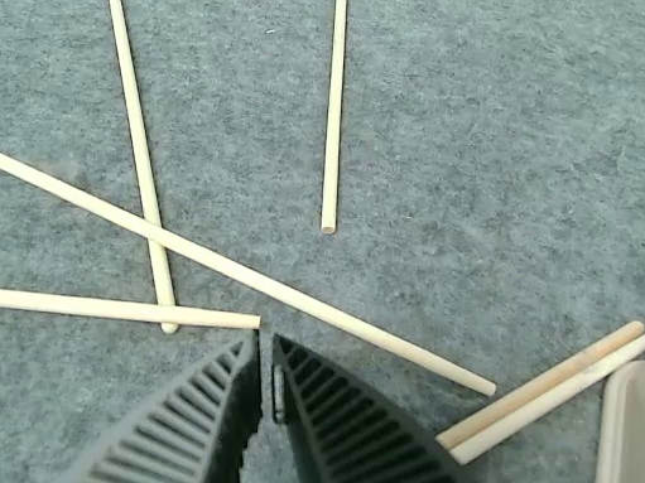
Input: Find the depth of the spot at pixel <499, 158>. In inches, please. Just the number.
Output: 9.9
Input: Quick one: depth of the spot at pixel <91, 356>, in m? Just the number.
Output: 0.180
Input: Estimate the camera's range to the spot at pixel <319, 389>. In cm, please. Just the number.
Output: 11.1
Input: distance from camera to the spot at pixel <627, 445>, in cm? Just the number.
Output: 17.7
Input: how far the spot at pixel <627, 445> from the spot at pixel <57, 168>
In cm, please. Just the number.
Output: 22.0
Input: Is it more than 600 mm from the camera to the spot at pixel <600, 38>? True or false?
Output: false
